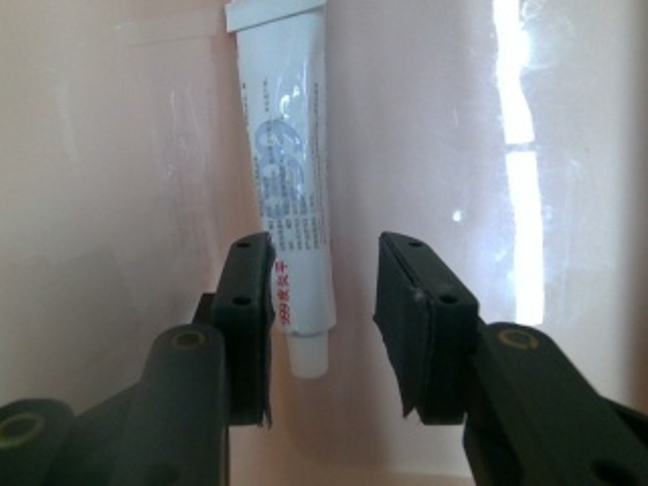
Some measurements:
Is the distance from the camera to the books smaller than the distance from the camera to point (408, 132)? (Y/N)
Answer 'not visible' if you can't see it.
not visible
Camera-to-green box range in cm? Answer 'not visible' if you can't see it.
not visible
